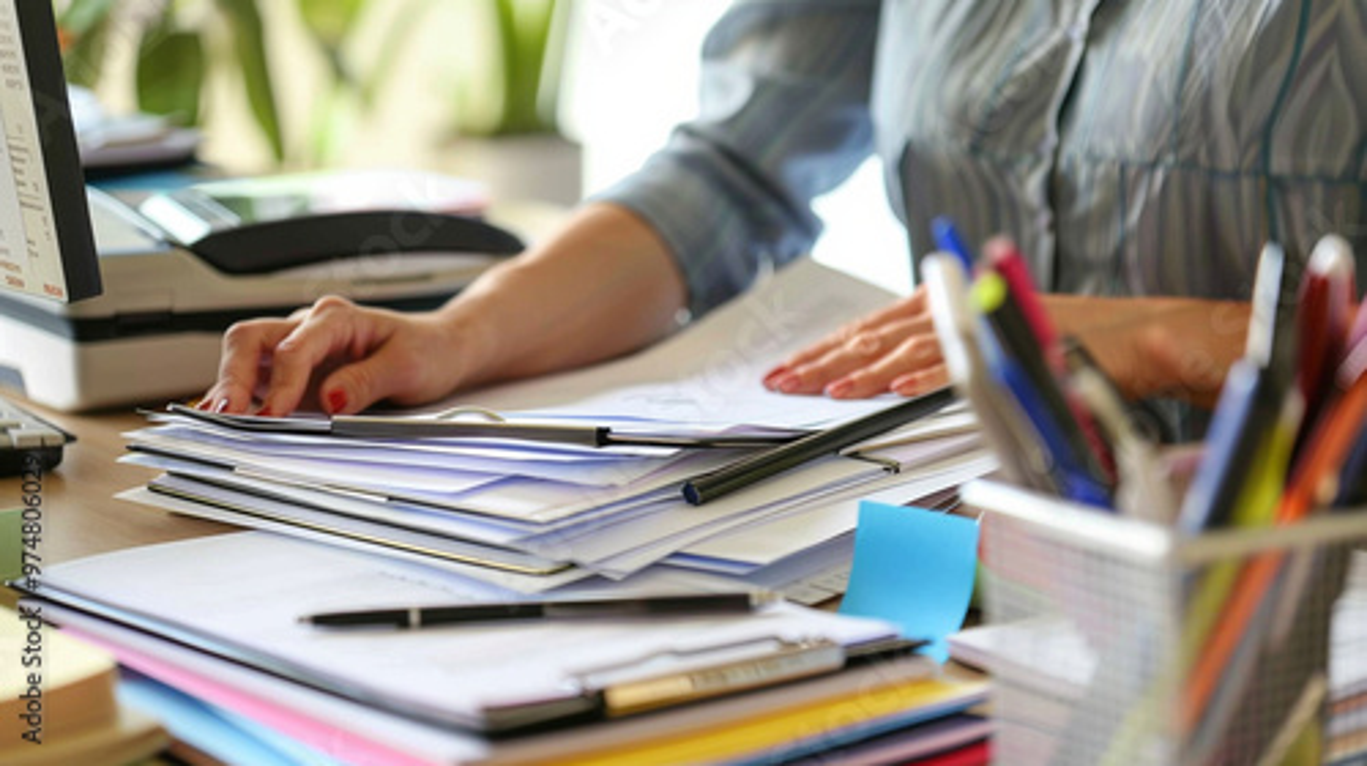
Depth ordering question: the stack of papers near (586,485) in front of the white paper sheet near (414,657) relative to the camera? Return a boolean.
false
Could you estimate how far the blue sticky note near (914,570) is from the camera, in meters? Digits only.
0.776
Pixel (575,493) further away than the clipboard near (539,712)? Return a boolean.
true
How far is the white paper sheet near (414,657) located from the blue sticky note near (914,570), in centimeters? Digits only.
17.3
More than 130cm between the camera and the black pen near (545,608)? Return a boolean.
false
